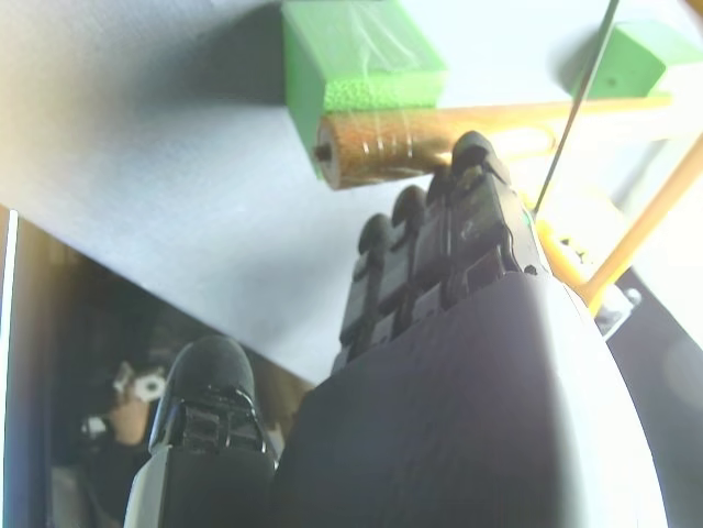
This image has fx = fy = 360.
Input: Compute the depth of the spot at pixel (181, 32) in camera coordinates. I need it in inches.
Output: 6.5
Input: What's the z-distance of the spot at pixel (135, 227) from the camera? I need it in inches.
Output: 9.3
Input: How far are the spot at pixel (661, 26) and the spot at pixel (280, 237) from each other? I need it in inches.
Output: 13.6
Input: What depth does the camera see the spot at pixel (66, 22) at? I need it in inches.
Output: 5.7
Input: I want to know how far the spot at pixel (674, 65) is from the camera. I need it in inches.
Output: 9.6
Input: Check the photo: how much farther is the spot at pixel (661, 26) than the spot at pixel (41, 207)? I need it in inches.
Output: 3.0
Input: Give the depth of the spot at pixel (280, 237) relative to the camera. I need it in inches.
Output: 11.9
